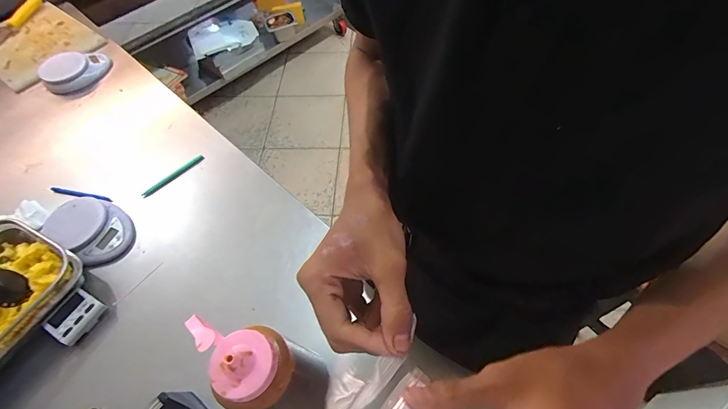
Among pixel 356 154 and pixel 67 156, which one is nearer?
pixel 356 154

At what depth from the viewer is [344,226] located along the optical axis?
0.27 m

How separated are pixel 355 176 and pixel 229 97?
200.3 centimetres

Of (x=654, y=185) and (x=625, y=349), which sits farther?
(x=654, y=185)

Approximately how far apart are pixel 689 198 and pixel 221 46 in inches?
81.08

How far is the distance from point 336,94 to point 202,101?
72.7cm

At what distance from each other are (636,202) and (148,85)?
3.750 feet

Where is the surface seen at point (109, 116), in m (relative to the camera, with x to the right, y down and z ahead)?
(-0.651, -0.225, 0.924)

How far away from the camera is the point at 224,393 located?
0.31 metres

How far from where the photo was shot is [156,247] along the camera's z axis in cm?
63.8

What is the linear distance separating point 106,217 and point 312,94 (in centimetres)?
159.8

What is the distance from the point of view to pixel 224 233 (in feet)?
2.16

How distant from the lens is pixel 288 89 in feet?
6.88

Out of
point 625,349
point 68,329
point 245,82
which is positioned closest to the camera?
point 625,349

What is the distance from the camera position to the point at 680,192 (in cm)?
26.0

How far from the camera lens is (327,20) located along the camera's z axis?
7.272 ft

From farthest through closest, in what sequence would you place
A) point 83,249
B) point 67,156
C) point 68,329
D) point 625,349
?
point 67,156 > point 83,249 > point 68,329 > point 625,349

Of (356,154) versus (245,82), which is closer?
(356,154)

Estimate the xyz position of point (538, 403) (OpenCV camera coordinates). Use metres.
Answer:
(0.096, 0.110, 0.199)

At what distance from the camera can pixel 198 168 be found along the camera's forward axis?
714 millimetres

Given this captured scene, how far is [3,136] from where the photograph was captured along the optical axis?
79.9cm

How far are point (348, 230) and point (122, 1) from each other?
212.3 centimetres

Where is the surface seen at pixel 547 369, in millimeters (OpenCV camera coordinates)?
(112, 101, 220)
